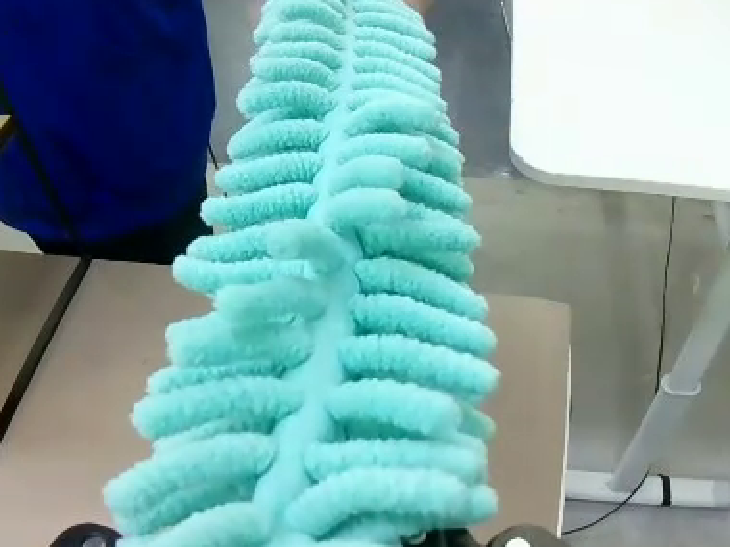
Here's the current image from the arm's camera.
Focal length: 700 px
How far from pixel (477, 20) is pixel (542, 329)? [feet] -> Around 6.8 ft
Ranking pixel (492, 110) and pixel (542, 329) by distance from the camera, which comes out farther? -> Pixel (492, 110)
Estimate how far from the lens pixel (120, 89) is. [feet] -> Around 2.1 ft
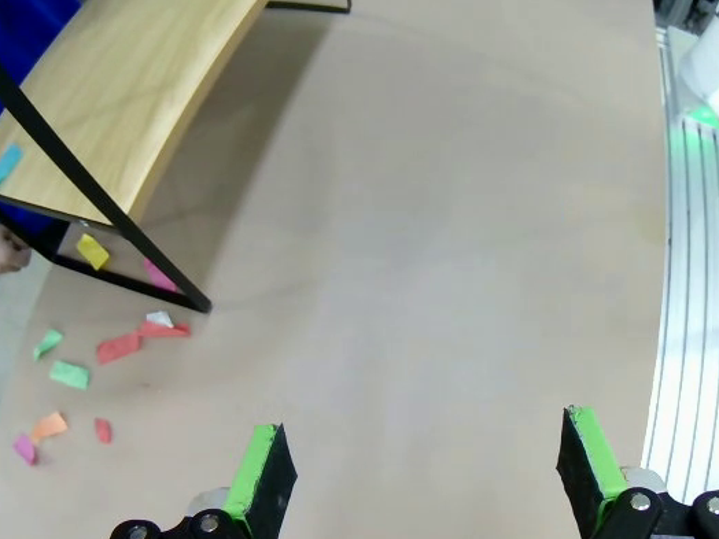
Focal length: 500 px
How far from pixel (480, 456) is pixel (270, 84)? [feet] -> Around 1.4 ft
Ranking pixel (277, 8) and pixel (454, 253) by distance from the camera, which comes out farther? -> Pixel (277, 8)
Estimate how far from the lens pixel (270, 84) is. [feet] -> Around 1.7 ft
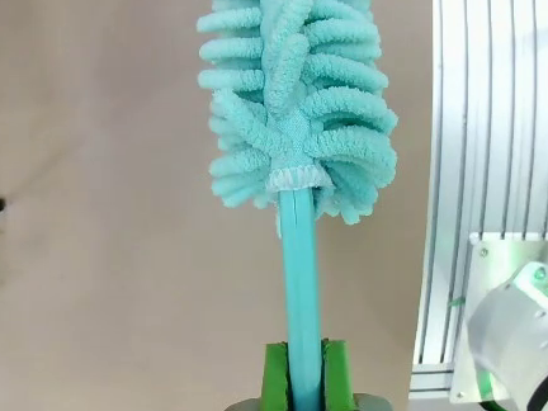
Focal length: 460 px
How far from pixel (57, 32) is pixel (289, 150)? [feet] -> Around 1.1 ft
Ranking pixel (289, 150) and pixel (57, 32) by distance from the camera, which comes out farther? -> Pixel (57, 32)
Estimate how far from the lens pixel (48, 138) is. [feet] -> Around 1.3 ft
